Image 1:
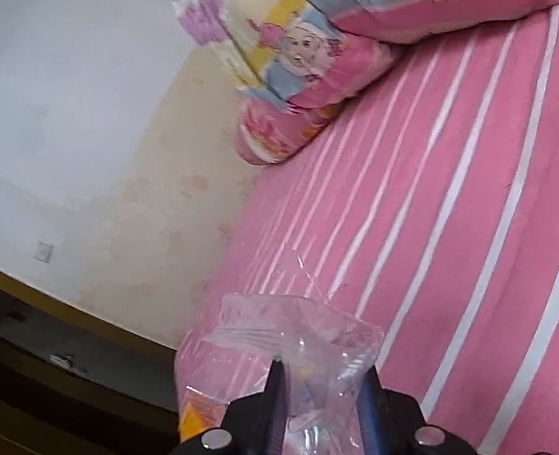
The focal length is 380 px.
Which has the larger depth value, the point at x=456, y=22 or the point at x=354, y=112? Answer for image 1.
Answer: the point at x=354, y=112
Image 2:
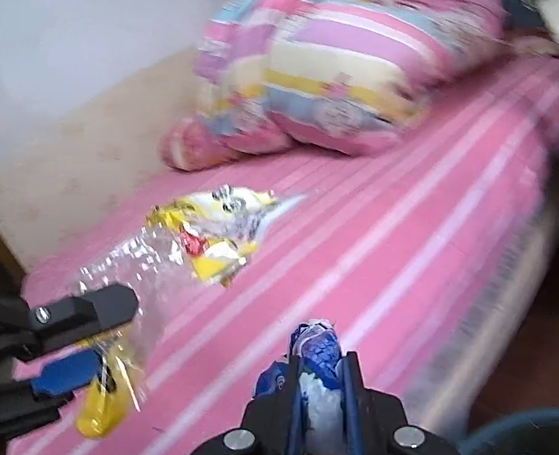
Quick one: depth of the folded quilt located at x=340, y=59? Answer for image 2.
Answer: approx. 66 cm
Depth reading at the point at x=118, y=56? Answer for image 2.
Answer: approx. 180 cm
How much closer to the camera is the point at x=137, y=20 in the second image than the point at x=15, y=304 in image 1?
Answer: 137 cm
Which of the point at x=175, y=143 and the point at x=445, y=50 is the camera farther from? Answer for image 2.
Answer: the point at x=175, y=143
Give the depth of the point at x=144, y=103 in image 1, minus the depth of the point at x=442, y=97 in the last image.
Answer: 80 cm
